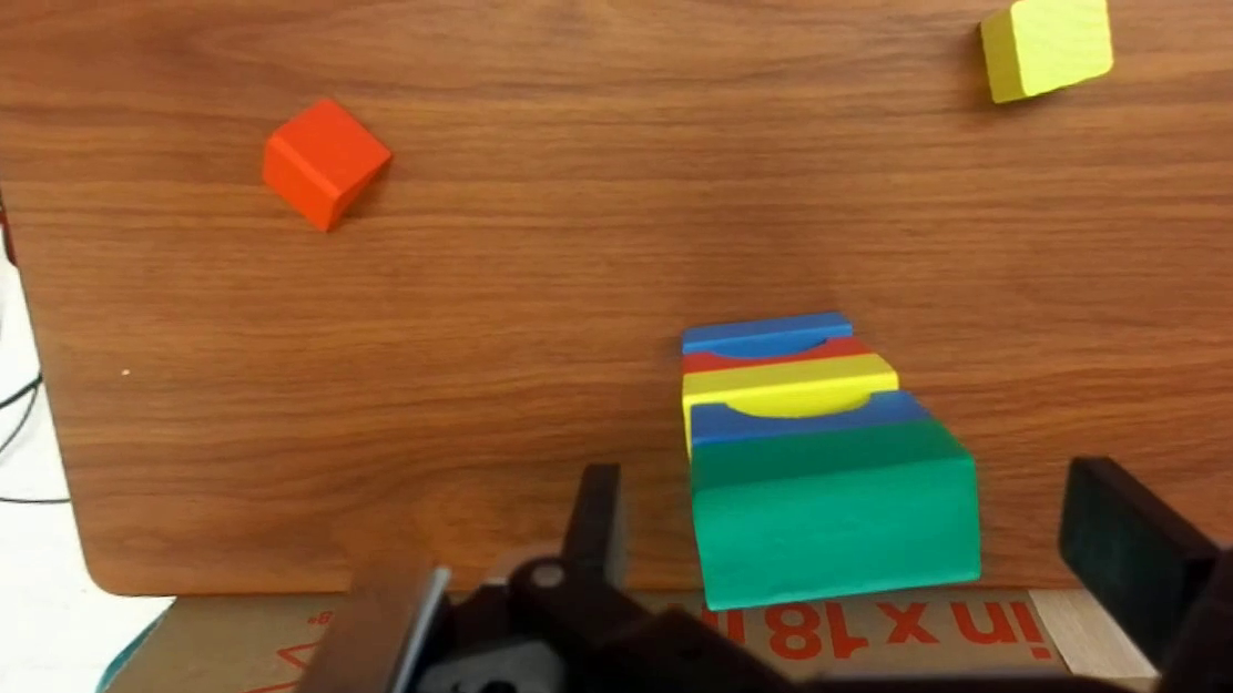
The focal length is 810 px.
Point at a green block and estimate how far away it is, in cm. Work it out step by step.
Position in the image: (835, 511)
Edge pixels: (696, 528), (976, 498)
Span in pixels = sqrt((976 - 696)**2 + (528 - 498)**2) = 282 px
Physical span ~ 6.0 cm
Distance = focal length * physical span / span in pixels = 810 * 6.0 / 282 = 17.2 cm
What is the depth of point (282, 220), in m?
0.302
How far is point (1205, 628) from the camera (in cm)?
9.5
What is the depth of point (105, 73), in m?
0.289
